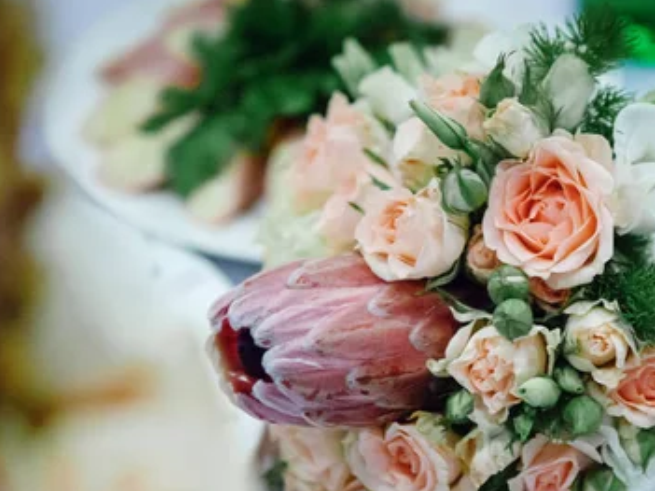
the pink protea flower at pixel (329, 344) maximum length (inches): 4
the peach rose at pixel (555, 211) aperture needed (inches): 2
